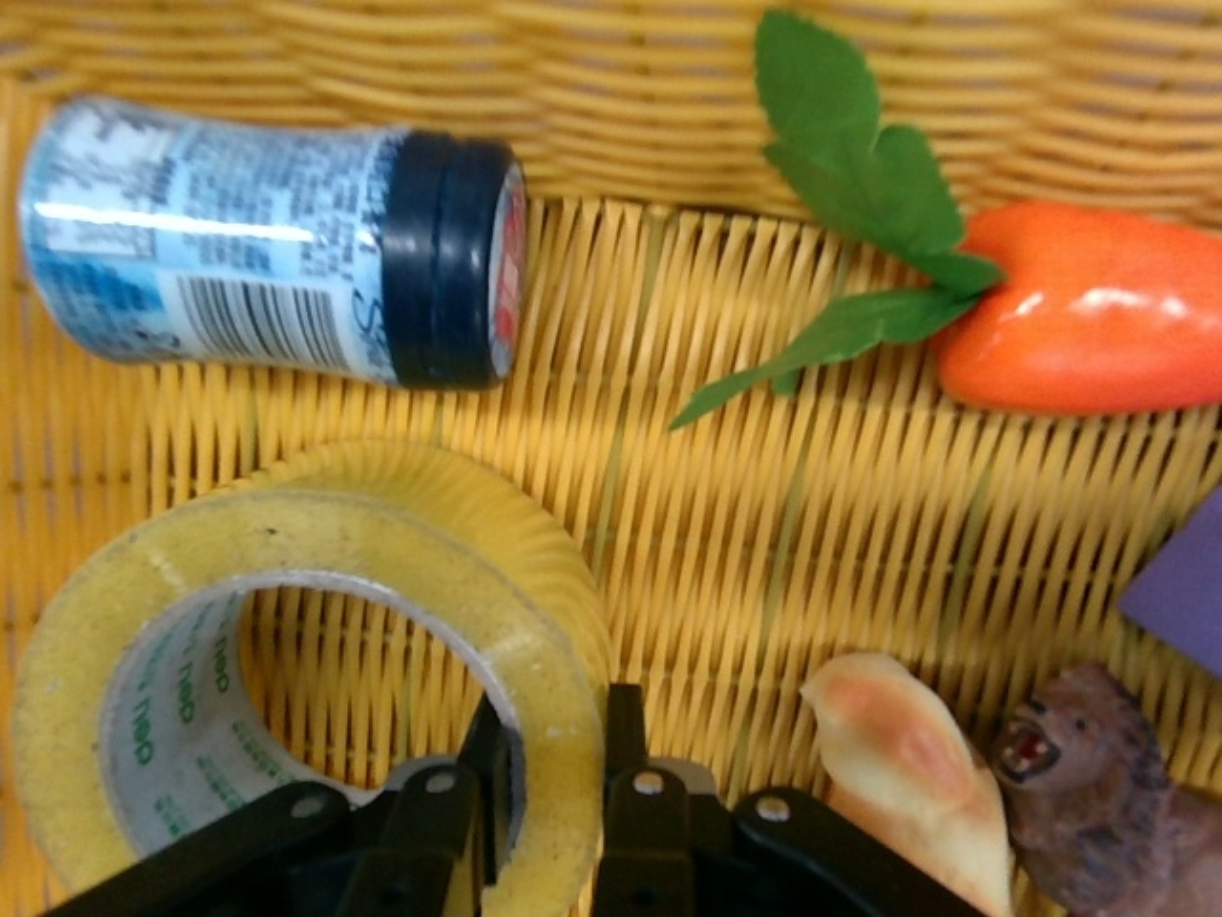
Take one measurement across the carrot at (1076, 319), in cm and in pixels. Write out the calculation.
Actual size: about 4.0 cm
Endpoints: (1076, 209), (1076, 413)
Size in the image = 413 - 209 = 204 px
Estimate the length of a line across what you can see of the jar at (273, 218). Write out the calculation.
Actual size: about 4.3 cm
Endpoints: (259, 363), (282, 128)
Size in the image = sqrt((282 - 259)^2 + (363 - 128)^2) = 236 px
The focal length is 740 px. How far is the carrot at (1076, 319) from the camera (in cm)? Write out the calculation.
Distance from the camera = focal length * actual size / size in the image = 740 * 4.0 / 204 = 14.5 cm
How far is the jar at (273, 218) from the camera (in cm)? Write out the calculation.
Distance from the camera = focal length * actual size / size in the image = 740 * 4.3 / 236 = 13.5 cm
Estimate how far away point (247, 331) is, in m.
0.135
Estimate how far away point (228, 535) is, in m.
0.116
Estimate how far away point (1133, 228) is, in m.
0.140
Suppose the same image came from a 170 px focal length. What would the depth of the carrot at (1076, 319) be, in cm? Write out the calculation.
Distance from the camera = focal length * actual size / size in the image = 170 * 4.0 / 204 = 3.3 cm
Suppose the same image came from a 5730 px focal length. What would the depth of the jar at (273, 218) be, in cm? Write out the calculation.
Distance from the camera = focal length * actual size / size in the image = 5730 * 4.3 / 236 = 104.4 cm
